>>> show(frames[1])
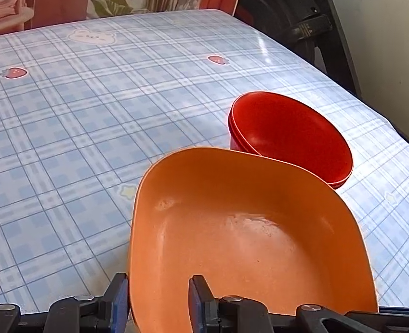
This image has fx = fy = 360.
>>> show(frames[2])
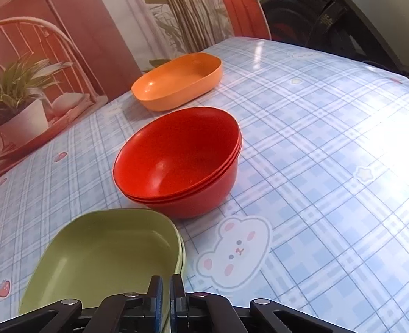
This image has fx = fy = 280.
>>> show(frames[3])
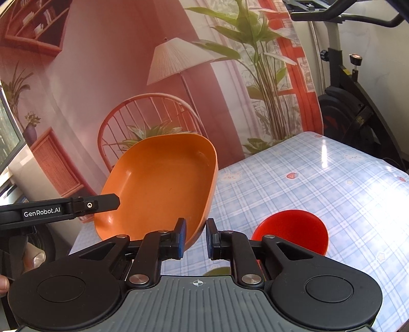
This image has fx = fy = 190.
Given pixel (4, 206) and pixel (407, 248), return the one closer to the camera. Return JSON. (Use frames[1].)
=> {"result": "pixel (4, 206)"}
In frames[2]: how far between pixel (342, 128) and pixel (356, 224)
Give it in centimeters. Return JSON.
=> {"result_cm": 12.2}
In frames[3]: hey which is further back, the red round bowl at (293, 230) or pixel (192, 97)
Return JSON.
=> {"result": "pixel (192, 97)"}
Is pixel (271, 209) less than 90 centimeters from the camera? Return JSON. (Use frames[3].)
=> {"result": true}
